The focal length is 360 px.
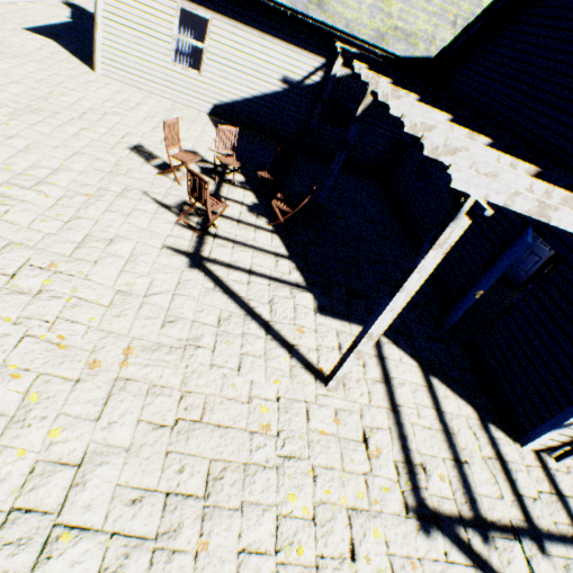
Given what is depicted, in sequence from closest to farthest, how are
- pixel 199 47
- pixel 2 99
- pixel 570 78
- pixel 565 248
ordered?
pixel 565 248, pixel 570 78, pixel 2 99, pixel 199 47

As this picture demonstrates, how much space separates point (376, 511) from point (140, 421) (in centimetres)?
277

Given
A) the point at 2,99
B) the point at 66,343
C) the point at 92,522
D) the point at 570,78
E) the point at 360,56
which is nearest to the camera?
the point at 92,522

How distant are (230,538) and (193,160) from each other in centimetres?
681

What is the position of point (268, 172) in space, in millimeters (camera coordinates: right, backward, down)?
(-455, -8655, -2716)

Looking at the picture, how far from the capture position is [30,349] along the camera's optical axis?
12.7 feet

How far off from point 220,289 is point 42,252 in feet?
8.46

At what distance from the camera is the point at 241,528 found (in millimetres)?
3360

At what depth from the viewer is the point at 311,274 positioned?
7.04 m

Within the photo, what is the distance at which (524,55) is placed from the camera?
805cm

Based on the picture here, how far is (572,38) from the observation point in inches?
273

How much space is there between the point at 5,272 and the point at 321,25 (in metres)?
10.3

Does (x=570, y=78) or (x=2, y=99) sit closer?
(x=570, y=78)

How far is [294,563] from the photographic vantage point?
130 inches

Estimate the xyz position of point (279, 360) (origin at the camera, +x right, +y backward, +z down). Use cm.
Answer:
(-11, -510, 106)

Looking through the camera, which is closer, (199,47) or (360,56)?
(360,56)

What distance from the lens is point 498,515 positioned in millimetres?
4526

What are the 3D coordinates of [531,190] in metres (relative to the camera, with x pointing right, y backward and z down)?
(2.69, -4.12, -1.05)

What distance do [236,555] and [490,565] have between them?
288cm

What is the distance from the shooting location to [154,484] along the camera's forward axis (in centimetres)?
336

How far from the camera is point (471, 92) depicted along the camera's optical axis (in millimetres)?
9550

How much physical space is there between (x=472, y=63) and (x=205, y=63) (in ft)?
24.6

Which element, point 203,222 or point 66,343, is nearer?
point 66,343
